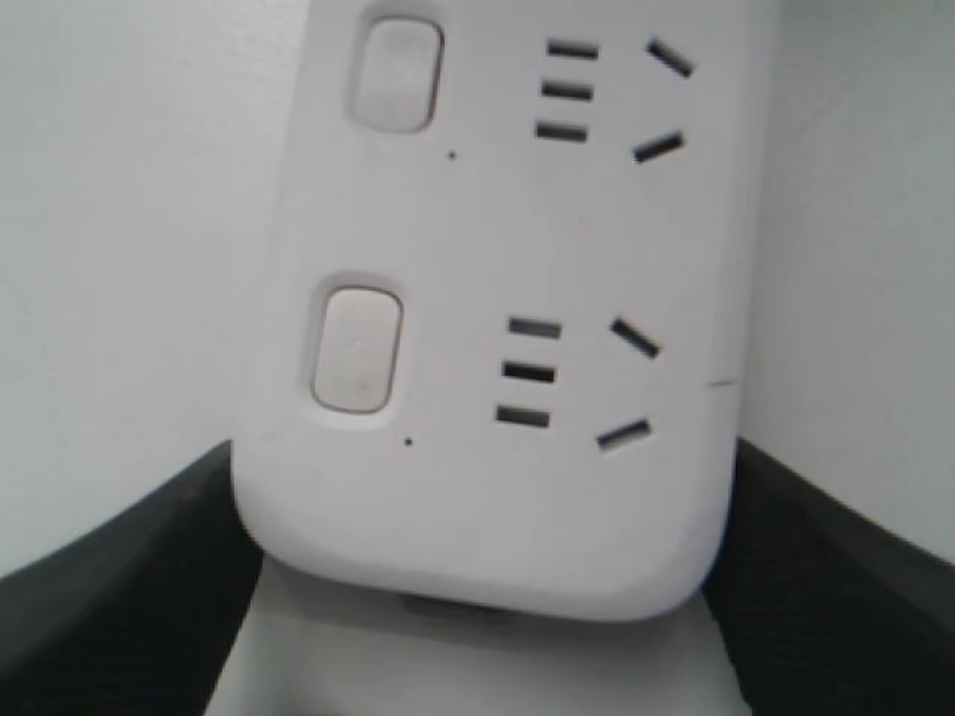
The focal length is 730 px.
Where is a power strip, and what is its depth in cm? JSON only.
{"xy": [488, 418], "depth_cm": 9.7}
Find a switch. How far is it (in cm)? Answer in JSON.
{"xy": [403, 48], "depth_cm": 10.7}
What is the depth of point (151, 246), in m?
0.14
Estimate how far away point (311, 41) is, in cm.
10.9
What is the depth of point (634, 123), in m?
0.10
